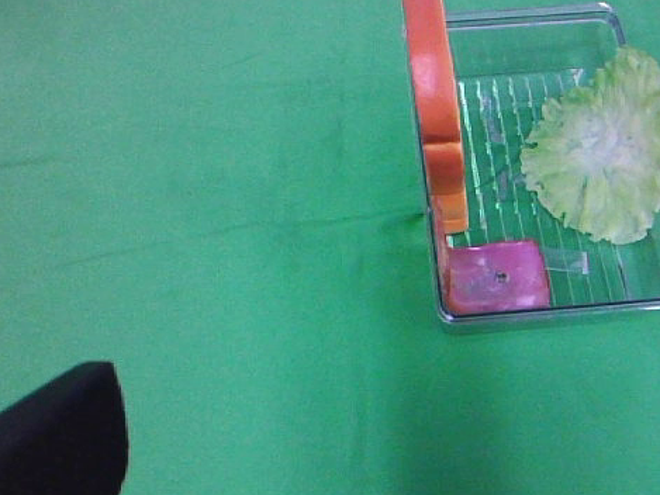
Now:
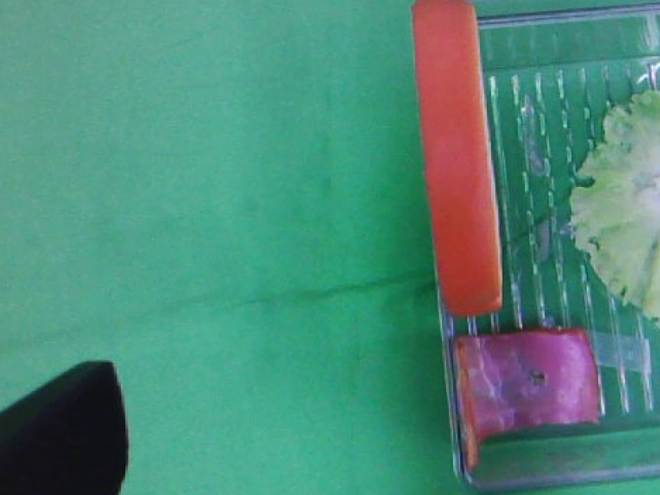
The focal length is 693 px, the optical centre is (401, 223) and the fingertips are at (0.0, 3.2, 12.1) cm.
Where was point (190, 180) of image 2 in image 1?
[239, 146]
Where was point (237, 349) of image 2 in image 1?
[269, 258]
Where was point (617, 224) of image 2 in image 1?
[555, 172]
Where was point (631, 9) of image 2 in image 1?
[550, 18]
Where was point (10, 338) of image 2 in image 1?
[96, 253]
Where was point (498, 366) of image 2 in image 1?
[471, 270]
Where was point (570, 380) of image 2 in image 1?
[526, 276]
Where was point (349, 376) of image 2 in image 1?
[354, 275]
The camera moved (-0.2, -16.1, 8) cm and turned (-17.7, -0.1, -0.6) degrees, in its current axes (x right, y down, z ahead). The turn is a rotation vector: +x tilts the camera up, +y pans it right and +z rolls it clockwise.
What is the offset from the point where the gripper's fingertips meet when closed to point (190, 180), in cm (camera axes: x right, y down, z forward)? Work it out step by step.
Same point in image 1: (239, 146)
Lens distortion: small
With the camera's turn undone = (239, 146) rotated by (17.7, 0.1, 0.6) degrees = (228, -88)
Shift in y = -88 - 180 = -268 px
Pixels from centre = -88 - 223 = -311 px
Depth = (focal length * move down - pixels from centre * move ahead) / shift = (693 * (-16.1) - (-311) * 8) / (-268) = (-11157.3 - (-2488)) / (-268) = -8669.3 / (-268) = 32.3 cm
Right of the camera = (x - centre x) * depth / focal length = (190 - 401) * 32.3 / 693 = -9.8 cm
Down from the camera = (y - centre y) * depth / focal length = (180 - 223) * 32.3 / 693 = -2.0 cm
From the fingertips = (right, down, depth) - fingertips = (-9.8, -2.0, 32.3) - (0.0, 3.2, 12.1) = (-9.8, -5.2, 20.2) cm
Would the fingertips close on that exact spot? no
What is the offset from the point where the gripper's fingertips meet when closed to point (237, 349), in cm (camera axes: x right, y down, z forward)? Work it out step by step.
Same point in image 1: (269, 258)
Lens distortion: small
With the camera's turn undone = (269, 258) rotated by (17.7, 0.1, 0.6) degrees = (267, 38)
Shift in y = 38 - 349 = -311 px
Pixels from centre = 38 - 223 = -185 px
Depth = (focal length * move down - pixels from centre * move ahead) / shift = (693 * (-16.1) - (-185) * 8) / (-311) = (-11157.3 - (-1480)) / (-311) = -9677.3 / (-311) = 31.1 cm
Right of the camera = (x - centre x) * depth / focal length = (237 - 401) * 31.1 / 693 = -7.4 cm
Down from the camera = (y - centre y) * depth / focal length = (349 - 223) * 31.1 / 693 = 5.7 cm
From the fingertips = (right, down, depth) - fingertips = (-7.4, 5.7, 31.1) - (0.0, 3.2, 12.1) = (-7.4, 2.5, 19.0) cm
Would the fingertips close on that exact spot? no
